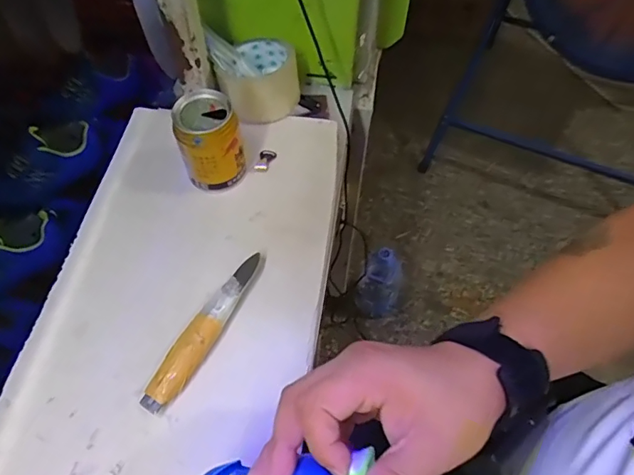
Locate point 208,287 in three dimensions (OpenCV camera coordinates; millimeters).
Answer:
(-105, 48, 457)

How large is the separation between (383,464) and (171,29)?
17.55 inches

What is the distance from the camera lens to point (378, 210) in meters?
1.376

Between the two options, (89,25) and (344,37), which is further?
(89,25)

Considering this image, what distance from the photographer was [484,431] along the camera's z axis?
0.278 m

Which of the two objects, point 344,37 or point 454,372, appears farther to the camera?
point 344,37

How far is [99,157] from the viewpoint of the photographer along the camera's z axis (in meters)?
0.603

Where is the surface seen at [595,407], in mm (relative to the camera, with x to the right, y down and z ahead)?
(211, 129, 383)

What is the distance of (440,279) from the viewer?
50.07 inches

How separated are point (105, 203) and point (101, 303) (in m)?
0.119

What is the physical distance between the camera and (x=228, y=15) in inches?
22.24

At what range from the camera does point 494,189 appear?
4.624 feet

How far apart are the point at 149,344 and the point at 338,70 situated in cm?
40.1

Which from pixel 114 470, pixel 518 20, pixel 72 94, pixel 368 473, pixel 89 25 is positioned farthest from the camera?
pixel 518 20

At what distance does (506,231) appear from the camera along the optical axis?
1347mm

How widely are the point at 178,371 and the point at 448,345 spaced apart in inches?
8.77

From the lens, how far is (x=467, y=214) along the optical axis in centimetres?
137.9

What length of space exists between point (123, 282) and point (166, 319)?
6.1 centimetres

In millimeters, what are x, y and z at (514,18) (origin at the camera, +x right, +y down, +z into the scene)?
(645, -717, 1629)

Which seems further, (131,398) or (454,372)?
(131,398)

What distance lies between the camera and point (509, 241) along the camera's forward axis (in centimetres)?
133.5

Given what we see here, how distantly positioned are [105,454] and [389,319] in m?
0.888

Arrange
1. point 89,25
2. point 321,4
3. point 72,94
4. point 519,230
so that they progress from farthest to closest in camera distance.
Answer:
point 519,230 → point 89,25 → point 72,94 → point 321,4
